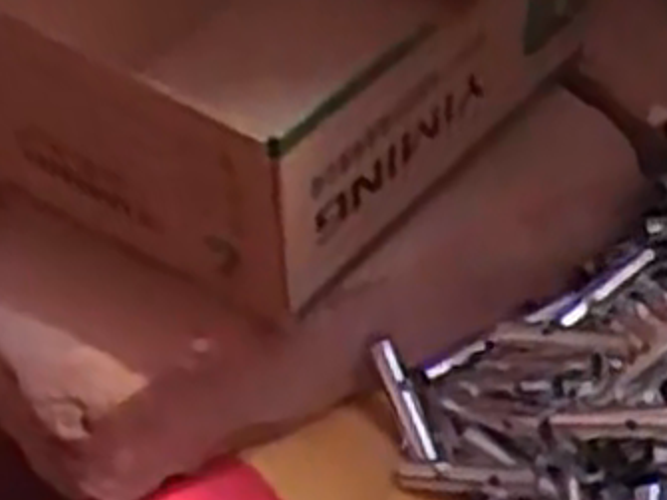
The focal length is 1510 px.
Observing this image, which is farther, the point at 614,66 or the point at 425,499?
the point at 614,66

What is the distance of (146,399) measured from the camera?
45.7cm

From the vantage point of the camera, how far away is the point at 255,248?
0.447m

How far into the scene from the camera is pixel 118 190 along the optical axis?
1.571 feet

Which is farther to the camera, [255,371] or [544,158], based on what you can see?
[544,158]

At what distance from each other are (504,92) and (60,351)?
0.172m

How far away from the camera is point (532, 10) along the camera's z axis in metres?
0.508

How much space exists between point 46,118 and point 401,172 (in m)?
0.111

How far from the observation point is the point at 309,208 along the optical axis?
0.444 metres

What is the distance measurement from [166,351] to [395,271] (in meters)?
0.080

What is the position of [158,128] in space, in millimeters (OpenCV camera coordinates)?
(-50, -35, 438)

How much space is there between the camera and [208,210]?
45.1 cm

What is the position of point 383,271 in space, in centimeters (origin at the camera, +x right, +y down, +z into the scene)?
(1.6, 0.7, 48.7)

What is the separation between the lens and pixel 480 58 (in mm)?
494

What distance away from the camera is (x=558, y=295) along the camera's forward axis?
1.730 feet

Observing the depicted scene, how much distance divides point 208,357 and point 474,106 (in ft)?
0.406

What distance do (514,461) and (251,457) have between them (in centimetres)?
8.8

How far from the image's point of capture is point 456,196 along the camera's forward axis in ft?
1.663

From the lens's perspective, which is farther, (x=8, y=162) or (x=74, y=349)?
(x=8, y=162)

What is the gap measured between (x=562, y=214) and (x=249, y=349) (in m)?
0.135

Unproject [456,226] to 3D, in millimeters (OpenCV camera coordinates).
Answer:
(42, -8, 508)
